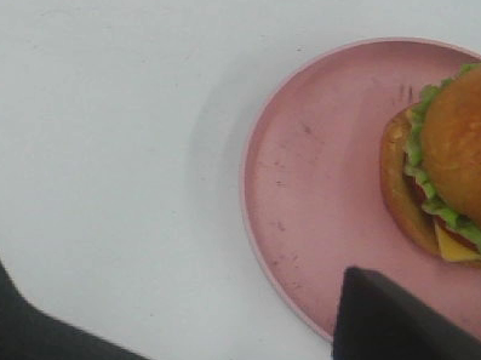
**Give a pixel on the burger, and its distance along the optical axis in centimetres.**
(x=475, y=158), 30.1 centimetres

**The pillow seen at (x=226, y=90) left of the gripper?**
I can't see the pillow here.

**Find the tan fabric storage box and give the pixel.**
I can't answer that: there isn't a tan fabric storage box in the photo.

